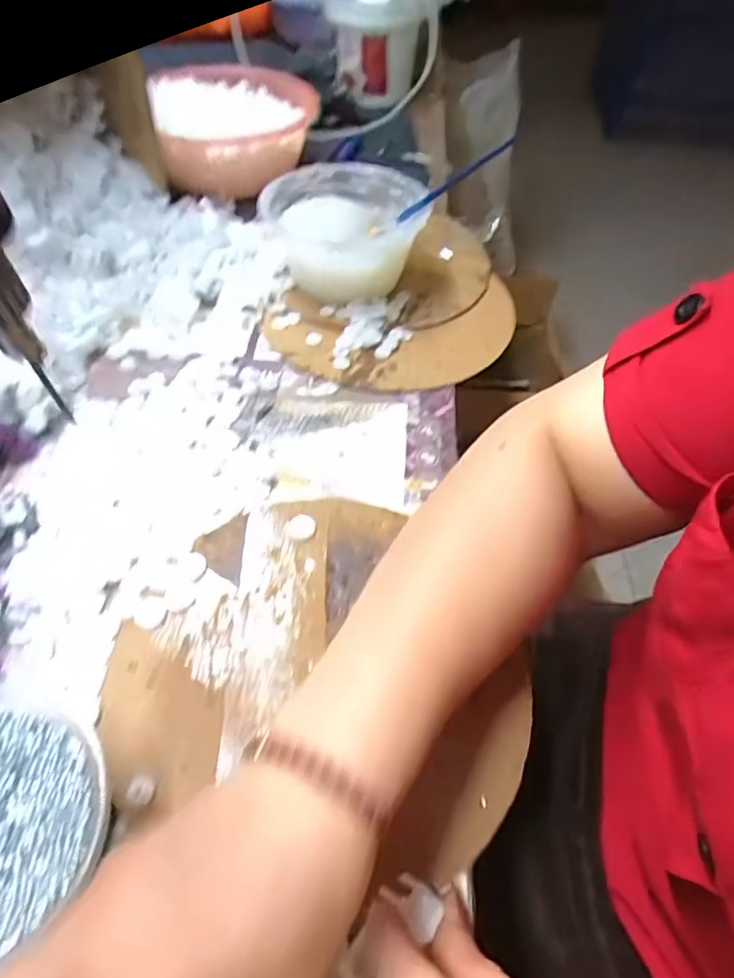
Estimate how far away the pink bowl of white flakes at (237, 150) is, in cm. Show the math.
Edge pixels: (150, 107), (320, 107)
Physical span ≈ 20.5 cm
Span in pixels = 320 − 150 = 170 px
Focal length ≈ 560 px
Depth = focal length × physical span ÷ span in pixels = 560 × 20.5 ÷ 170 = 67.5 cm
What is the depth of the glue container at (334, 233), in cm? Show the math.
Edge pixels: (256, 211), (431, 211)
Physical span ≈ 16.6 cm
Span in pixels = 431 − 256 = 175 px
Depth = focal length × physical span ÷ span in pixels = 560 × 16.6 ÷ 175 = 53.1 cm
